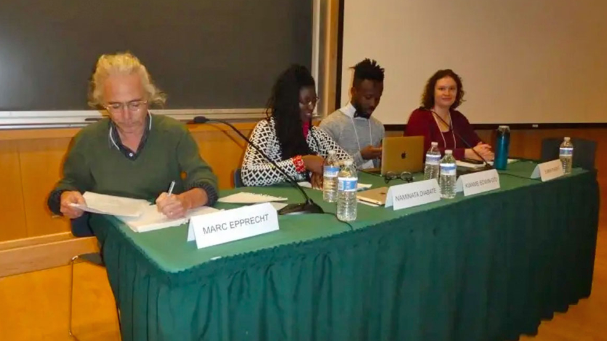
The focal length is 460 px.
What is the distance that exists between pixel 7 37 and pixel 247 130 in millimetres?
1470

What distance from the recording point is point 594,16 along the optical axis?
441cm

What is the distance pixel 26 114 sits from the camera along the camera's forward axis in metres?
2.56

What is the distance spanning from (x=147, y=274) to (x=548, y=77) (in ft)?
14.2

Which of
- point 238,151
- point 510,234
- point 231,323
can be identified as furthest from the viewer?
point 238,151

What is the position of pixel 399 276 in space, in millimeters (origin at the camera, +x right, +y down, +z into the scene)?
(312, 346, 1494)

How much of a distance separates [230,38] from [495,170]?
6.44 ft

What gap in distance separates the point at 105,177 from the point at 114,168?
0.04 metres

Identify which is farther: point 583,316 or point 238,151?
point 238,151

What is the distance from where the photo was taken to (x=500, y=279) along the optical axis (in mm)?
1856

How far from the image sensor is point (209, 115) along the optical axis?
311 cm

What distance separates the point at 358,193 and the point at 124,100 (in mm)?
898

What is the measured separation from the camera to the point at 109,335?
2.09m

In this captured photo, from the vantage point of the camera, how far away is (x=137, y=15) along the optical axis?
2772mm

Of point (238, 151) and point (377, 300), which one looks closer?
point (377, 300)

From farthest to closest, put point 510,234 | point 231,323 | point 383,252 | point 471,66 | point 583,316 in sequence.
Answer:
point 471,66 → point 583,316 → point 510,234 → point 383,252 → point 231,323

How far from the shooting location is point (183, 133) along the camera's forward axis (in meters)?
1.77

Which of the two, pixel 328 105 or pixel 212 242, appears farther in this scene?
pixel 328 105

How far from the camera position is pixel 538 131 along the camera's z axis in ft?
14.9

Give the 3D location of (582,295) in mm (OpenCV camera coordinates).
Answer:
(1492, 668, 2455)

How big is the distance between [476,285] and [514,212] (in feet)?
1.17

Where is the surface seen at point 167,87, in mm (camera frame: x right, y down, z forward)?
(-873, -530, 2945)

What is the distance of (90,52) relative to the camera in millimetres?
2675
